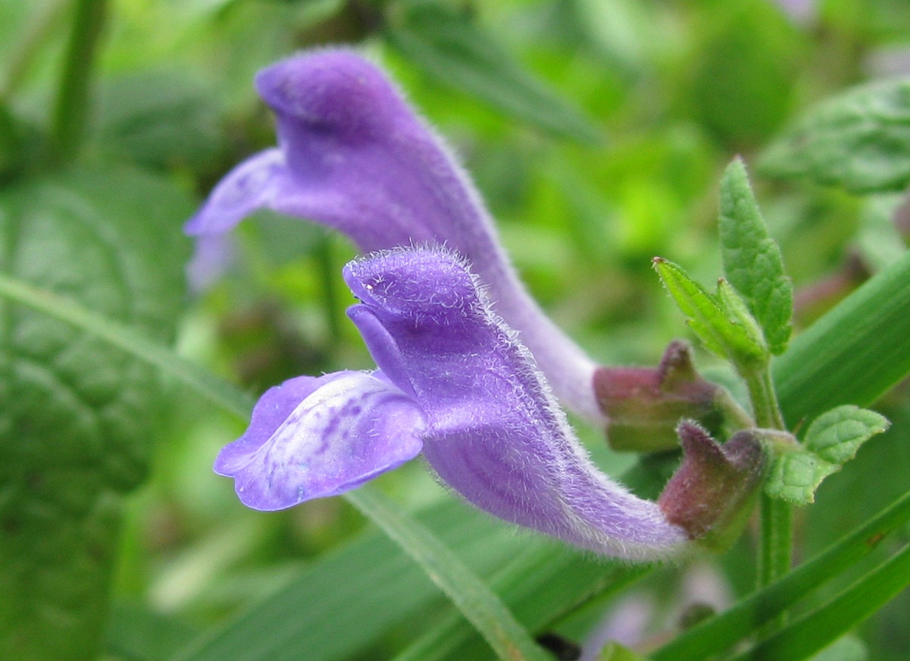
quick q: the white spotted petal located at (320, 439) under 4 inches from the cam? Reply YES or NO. YES
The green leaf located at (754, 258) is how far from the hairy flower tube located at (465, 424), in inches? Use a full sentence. The distance from the hairy flower tube located at (465, 424) to the green leaf located at (754, 258) is 0.6 inches.
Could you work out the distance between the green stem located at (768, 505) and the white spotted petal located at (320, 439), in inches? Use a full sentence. The segment joining the green stem located at (768, 505) and the white spotted petal located at (320, 439) has a length of 0.8 inches.
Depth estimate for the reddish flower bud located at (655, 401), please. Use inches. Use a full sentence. The range from the camera to the reddish flower bud located at (655, 401) is 2.5 inches.
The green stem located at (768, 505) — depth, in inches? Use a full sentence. The distance from the camera to the green stem located at (768, 505) is 2.4 inches.
